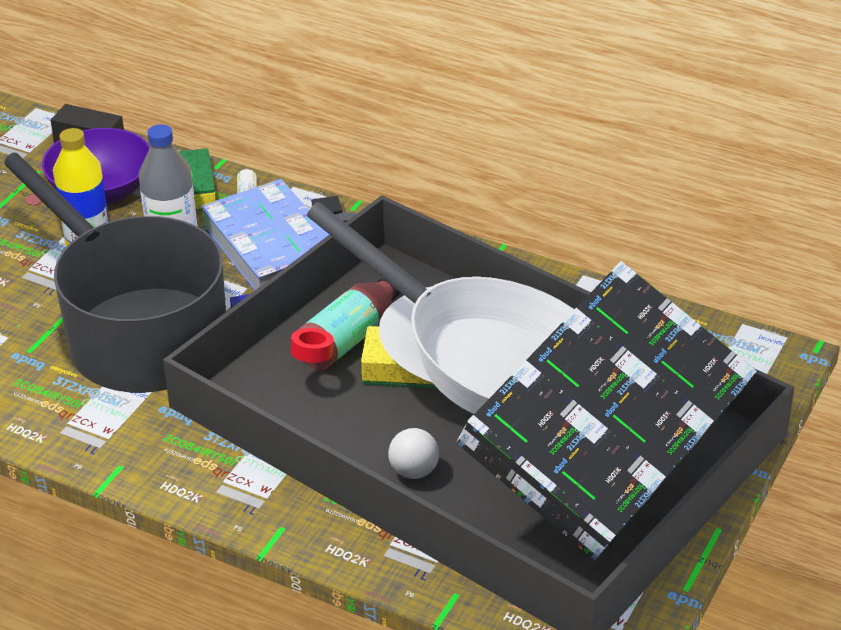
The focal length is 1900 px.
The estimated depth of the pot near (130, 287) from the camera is 2.40 m.
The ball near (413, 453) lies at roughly 2.10 m from the camera.
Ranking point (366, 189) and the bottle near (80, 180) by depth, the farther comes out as point (366, 189).
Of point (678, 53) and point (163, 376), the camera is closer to point (163, 376).
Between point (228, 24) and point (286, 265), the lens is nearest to point (286, 265).
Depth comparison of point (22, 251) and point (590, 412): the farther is point (22, 251).
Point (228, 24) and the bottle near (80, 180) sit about 0.66 m from each other.
